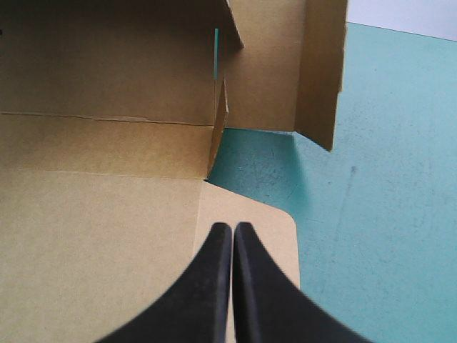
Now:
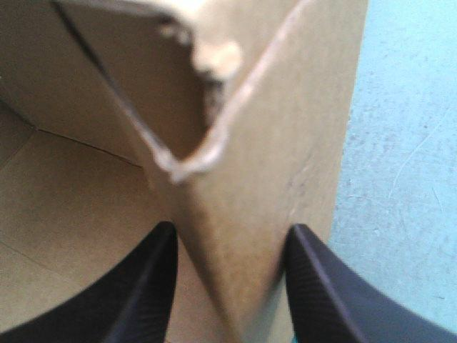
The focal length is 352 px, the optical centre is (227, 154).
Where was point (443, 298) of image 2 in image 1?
[268, 195]
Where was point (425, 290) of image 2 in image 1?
[260, 192]
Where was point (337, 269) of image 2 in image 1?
on the gripper
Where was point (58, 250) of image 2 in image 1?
[42, 163]
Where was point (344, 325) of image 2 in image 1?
on the gripper
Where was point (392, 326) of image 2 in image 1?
on the gripper
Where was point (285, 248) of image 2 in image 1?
on the gripper
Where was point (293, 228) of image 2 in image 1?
on the gripper
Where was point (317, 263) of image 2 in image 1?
on the gripper
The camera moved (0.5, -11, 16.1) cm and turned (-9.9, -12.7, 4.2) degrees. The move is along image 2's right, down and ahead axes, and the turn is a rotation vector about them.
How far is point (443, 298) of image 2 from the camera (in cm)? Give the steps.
Match in image 1: (268, 195)
Lens distortion: small
With the camera's turn undone = (268, 195) rotated by (9.9, 12.7, -4.2) degrees = (351, 128)
Shift in y = 128 - 298 = -170 px
Pixels from centre = 128 - 154 = -26 px
Depth = (focal length * move down - pixels from centre * move ahead) / shift = (352 * (-11) - (-26) * 16.1) / (-170) = (-3872 - (-418.6)) / (-170) = -3453.4 / (-170) = 20.3 cm
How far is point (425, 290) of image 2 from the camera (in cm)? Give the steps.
Match in image 1: (260, 192)
Lens distortion: small
With the camera's turn undone = (260, 192) rotated by (9.9, 12.7, -4.2) degrees = (342, 126)
Shift in y = 126 - 290 = -164 px
Pixels from centre = 126 - 154 = -28 px
Depth = (focal length * move down - pixels from centre * move ahead) / shift = (352 * (-11) - (-28) * 16.1) / (-164) = (-3872 - (-450.8)) / (-164) = -3421.2 / (-164) = 20.9 cm
